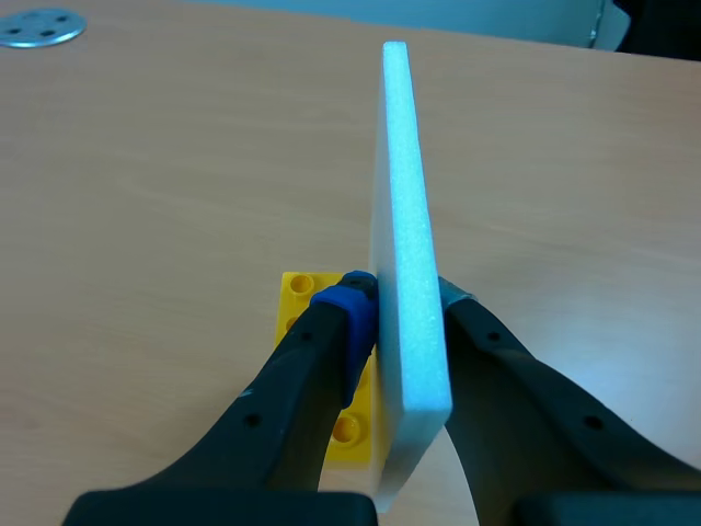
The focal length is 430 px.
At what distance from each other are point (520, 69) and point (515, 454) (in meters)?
0.391

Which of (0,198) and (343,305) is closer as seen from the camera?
(343,305)

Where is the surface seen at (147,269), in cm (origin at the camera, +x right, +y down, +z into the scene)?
(-11.5, -0.2, 24.0)

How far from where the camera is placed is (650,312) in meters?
0.230

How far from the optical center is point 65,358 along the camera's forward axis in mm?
207

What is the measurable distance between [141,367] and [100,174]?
0.153 meters

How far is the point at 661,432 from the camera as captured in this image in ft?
0.630

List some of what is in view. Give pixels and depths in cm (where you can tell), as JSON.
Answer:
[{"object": "white foam card", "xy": [405, 198], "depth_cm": 8.8}, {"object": "yellow brick", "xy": [299, 297]}]

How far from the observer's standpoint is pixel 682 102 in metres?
0.358

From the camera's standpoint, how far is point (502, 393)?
81 millimetres

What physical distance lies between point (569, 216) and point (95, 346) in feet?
0.919

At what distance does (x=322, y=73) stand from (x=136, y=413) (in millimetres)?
301

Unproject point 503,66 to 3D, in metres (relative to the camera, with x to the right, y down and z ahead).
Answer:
(0.134, -0.185, 0.385)

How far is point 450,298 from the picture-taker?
0.106 metres

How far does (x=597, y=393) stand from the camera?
0.203 metres

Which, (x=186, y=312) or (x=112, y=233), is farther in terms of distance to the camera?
(x=112, y=233)

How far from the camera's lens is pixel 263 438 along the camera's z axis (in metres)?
0.064

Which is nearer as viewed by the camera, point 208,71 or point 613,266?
point 613,266
